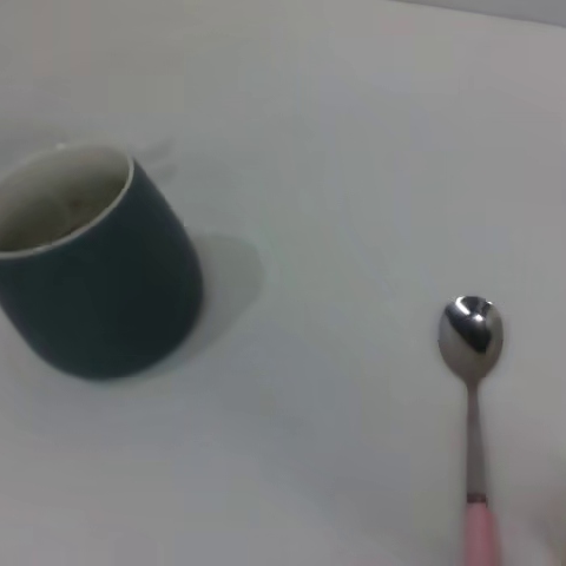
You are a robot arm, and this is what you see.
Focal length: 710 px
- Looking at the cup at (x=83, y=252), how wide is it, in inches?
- 3.5 in
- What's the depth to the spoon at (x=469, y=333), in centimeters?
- 28.7 cm
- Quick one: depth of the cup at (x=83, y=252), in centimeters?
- 29.0 cm
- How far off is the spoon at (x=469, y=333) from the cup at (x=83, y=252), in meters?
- 0.159 m
